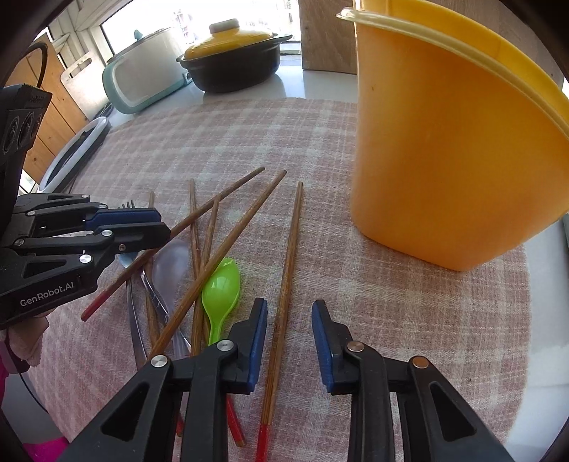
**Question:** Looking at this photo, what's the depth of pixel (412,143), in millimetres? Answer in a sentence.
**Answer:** In this image, the depth of pixel (412,143) is roughly 63mm.

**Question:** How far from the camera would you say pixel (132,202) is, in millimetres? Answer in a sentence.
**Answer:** Pixel (132,202) is at a depth of 189mm.

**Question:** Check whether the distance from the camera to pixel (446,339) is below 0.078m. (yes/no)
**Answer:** No.

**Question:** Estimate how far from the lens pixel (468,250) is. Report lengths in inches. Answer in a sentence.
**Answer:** From where the picture was taken, pixel (468,250) is about 3.7in away.

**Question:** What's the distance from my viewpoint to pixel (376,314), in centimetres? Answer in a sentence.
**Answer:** The distance from the camera to pixel (376,314) is 12.6cm.

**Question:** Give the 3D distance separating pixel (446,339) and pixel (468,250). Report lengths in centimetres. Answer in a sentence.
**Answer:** distance from pixel (446,339) to pixel (468,250) is roughly 6.4cm

